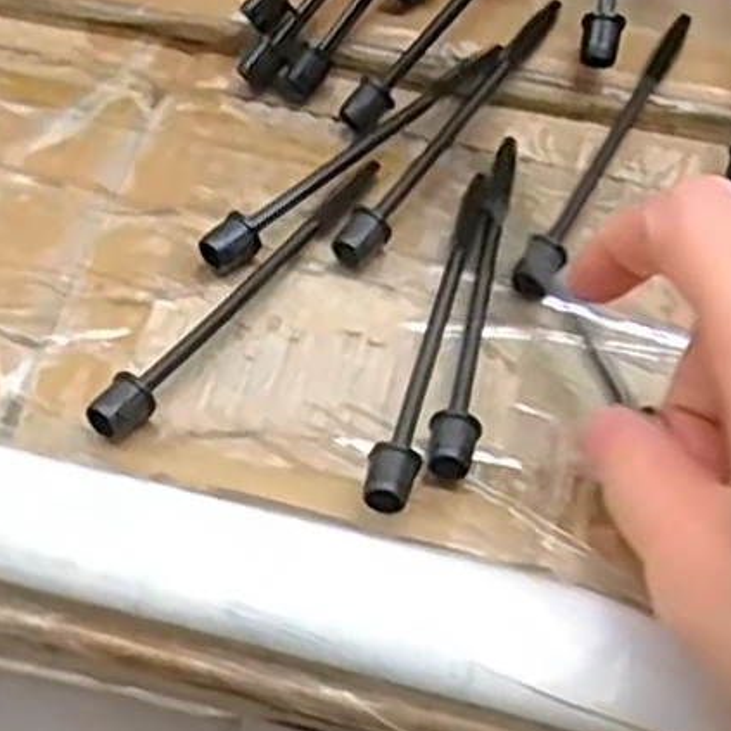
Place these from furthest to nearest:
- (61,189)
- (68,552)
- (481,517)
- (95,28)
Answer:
(95,28), (61,189), (481,517), (68,552)

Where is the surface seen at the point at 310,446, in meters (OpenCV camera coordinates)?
(-0.012, 0.017, 0.249)

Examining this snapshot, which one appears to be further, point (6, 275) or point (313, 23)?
point (313, 23)

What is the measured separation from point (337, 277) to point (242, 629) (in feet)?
0.318

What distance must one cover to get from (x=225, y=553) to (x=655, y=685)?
82 mm

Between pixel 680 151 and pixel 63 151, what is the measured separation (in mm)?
160

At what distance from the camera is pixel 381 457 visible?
23.5 cm

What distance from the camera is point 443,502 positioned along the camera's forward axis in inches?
9.57

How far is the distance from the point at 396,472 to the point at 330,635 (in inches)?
1.47

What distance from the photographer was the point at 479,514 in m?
0.242

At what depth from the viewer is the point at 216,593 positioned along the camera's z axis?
0.212m

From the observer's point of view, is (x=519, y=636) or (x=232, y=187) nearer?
(x=519, y=636)

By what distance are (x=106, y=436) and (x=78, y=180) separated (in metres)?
0.077

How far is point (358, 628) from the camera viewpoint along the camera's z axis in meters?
0.213

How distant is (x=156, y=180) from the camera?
28.5cm

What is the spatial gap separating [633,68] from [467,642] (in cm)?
17.2

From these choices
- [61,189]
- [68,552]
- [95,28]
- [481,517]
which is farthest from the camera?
[95,28]

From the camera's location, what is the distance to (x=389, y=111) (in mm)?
299

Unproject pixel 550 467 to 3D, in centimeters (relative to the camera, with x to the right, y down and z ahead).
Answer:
(3.9, 2.2, 25.0)

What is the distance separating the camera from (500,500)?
0.805ft

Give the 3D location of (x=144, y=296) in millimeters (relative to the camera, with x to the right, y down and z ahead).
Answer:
(-51, -16, 265)

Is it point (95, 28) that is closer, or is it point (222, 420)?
point (222, 420)

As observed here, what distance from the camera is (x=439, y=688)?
21.2 centimetres
